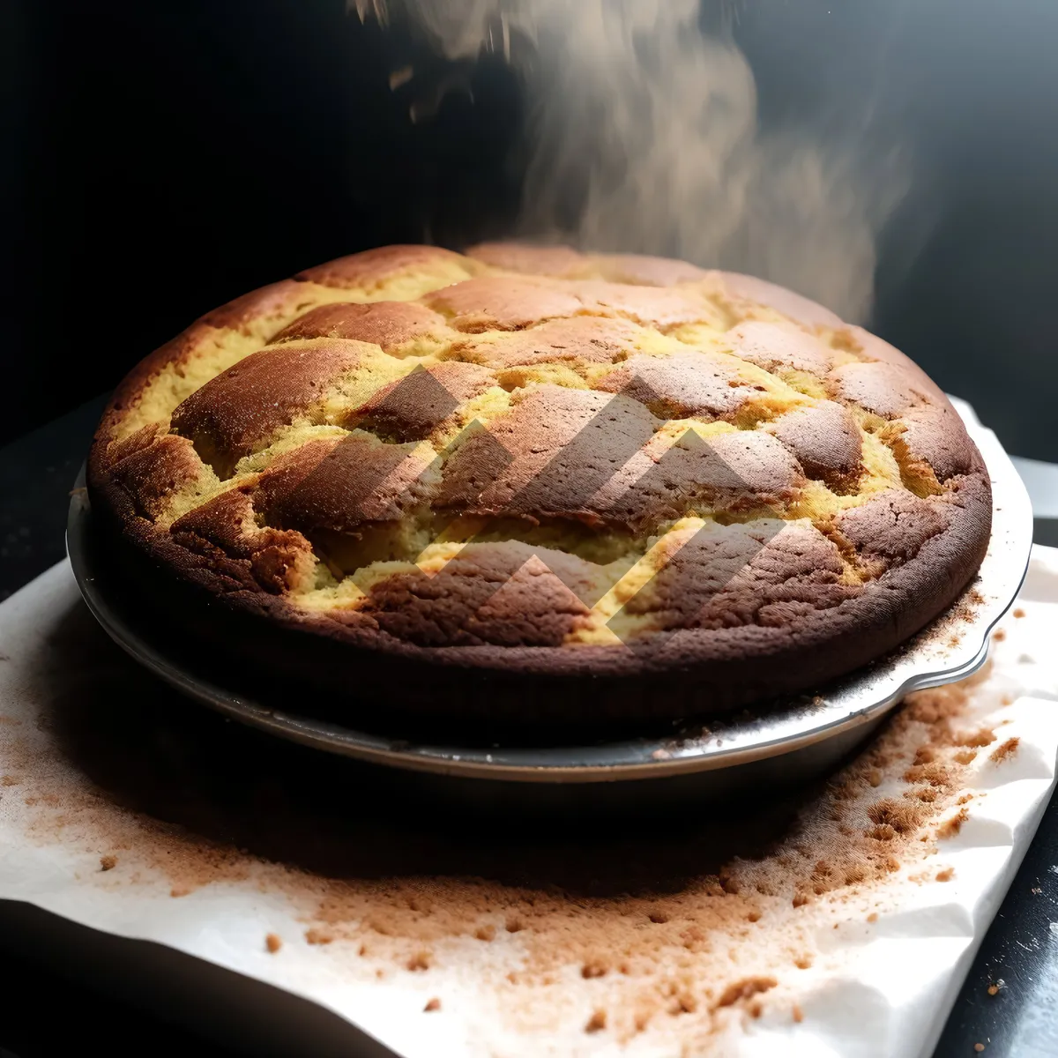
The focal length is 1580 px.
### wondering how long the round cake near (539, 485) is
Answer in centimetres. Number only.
23.4

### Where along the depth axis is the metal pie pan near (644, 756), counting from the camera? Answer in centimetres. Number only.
36.6

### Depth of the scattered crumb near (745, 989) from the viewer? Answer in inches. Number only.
14.0

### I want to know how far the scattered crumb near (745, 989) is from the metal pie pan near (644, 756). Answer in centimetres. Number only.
5.6

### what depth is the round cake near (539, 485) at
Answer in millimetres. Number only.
398

